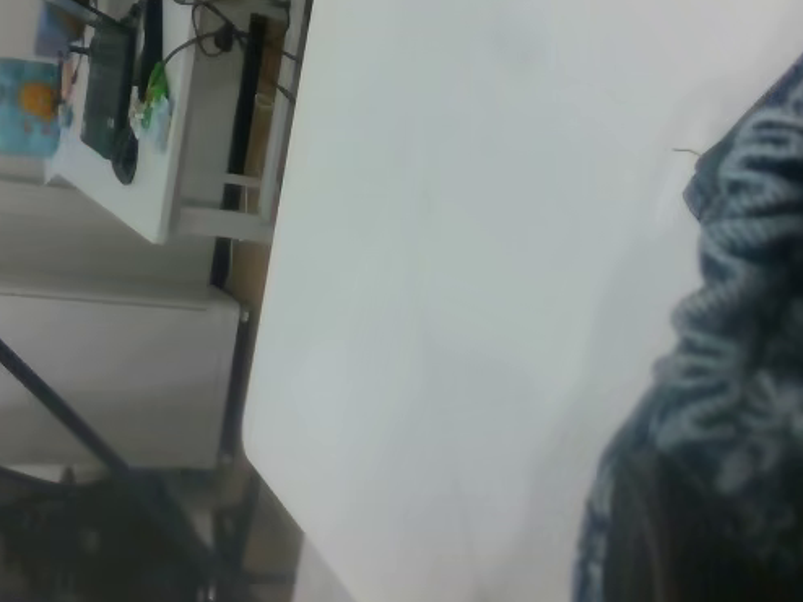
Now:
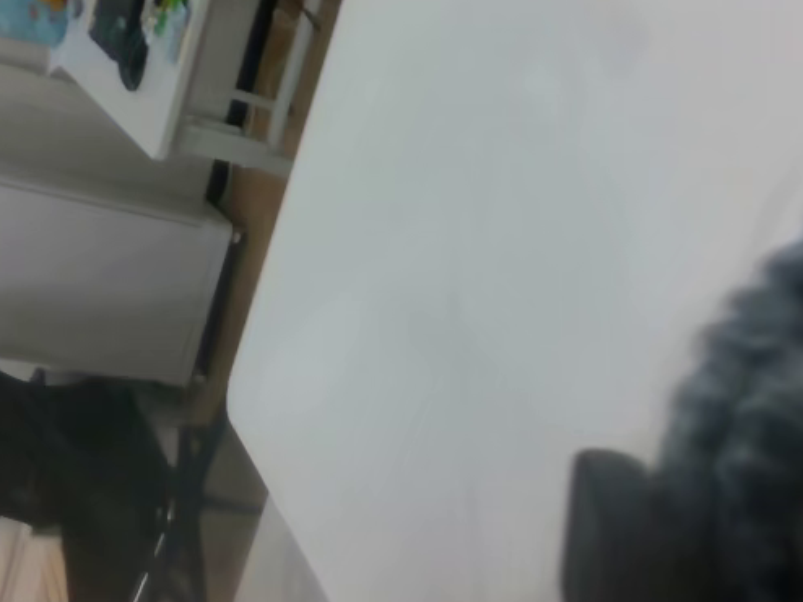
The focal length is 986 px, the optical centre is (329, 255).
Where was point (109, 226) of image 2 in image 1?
[121, 322]
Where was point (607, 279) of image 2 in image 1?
[545, 255]
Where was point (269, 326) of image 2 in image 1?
[274, 364]
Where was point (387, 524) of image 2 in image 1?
[397, 514]
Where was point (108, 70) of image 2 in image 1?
[102, 169]
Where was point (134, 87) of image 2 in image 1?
[128, 180]
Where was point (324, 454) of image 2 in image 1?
[336, 467]
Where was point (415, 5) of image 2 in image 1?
[363, 57]
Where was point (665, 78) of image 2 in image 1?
[567, 81]
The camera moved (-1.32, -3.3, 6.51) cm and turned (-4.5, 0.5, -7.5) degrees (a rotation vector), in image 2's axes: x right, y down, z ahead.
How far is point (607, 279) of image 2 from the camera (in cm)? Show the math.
In image 1: (545, 255)
Lens distortion: small
With the camera's turn undone = (545, 255) rotated by (4.5, -0.5, 7.5) degrees = (540, 205)
Disparity in y = 205 − 279 = -74 px
Pixels from centre = 205 − 255 = -50 px
Depth = (focal length × move down − pixels from centre × move ahead) / disparity = (986 × (-3.3) − (-50) × 6.51) / (-74) = (-3253.8 − (-325.5)) / (-74) = -2928.3 / (-74) = 39.6 cm
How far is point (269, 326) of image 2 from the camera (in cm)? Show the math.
In image 1: (274, 364)
Lens distortion: small
With the camera's turn undone = (274, 364) rotated by (4.5, -0.5, 7.5) degrees = (257, 278)
Disparity in y = 278 − 326 = -48 px
Pixels from centre = 278 − 255 = 23 px
Depth = (focal length × move down − pixels from centre × move ahead) / disparity = (986 × (-3.3) − 23 × 6.51) / (-48) = (-3253.8 − 149.73) / (-48) = -3403.53 / (-48) = 70.9 cm
